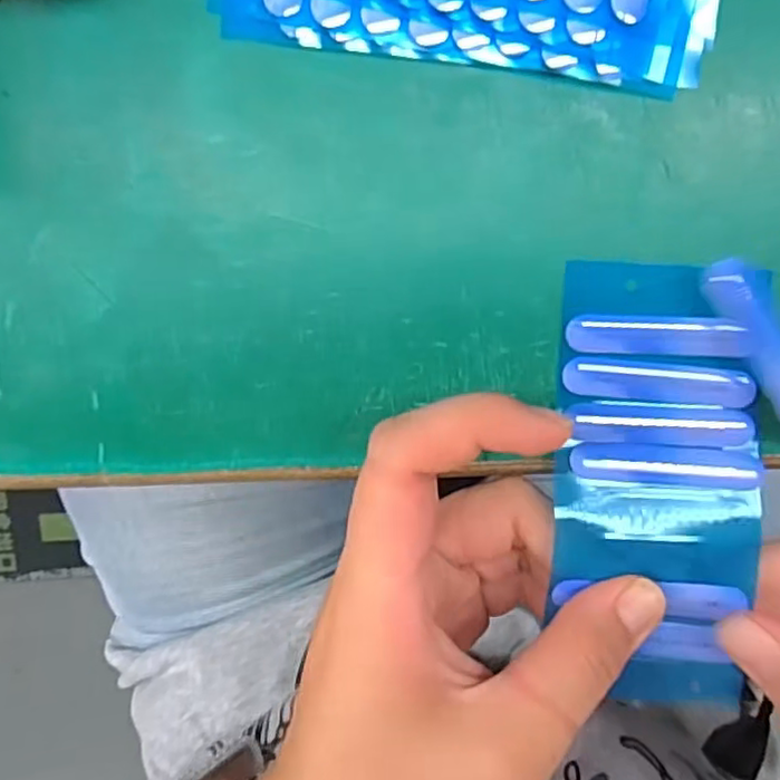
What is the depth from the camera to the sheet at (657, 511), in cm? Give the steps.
Edge pixels: (662, 264), (648, 704)
True span parallel to the image plane ≈ 11.5 cm
Span in pixels = √((662 − 648)² + (704 − 264)²) = 440 px
Focal length ≈ 690 px
Distance from the camera = focal length × true span / span in pixels = 690 × 11.5 / 440 = 18.0 cm
